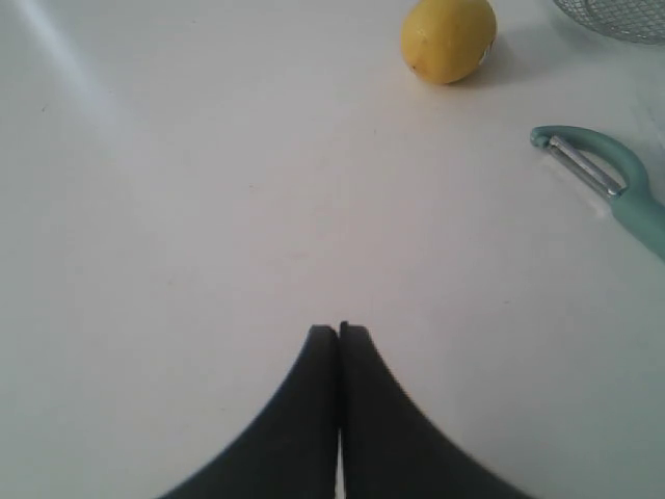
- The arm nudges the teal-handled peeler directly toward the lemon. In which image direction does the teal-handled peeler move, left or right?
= left
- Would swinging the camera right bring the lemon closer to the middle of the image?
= yes
